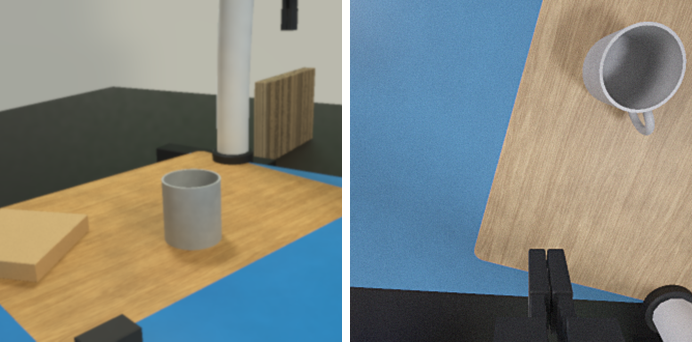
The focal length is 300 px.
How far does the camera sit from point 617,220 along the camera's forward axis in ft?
1.49

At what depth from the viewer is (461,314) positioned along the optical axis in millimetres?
1411

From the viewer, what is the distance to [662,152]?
1.374 ft

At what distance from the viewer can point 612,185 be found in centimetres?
43.5

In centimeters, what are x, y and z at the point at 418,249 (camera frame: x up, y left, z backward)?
(-12.4, 16.2, -47.3)

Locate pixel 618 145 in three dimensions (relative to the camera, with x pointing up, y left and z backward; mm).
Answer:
(35, -137, -416)

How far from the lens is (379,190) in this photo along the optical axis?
44.2cm

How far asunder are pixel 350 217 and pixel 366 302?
3.862 ft

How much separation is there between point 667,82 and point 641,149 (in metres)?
0.12

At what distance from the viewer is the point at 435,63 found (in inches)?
15.20

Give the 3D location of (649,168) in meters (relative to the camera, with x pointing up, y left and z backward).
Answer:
(0.003, -0.183, -0.426)

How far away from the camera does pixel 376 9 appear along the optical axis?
368 millimetres

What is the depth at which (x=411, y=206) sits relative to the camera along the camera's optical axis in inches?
17.71

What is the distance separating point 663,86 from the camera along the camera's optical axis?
328 millimetres
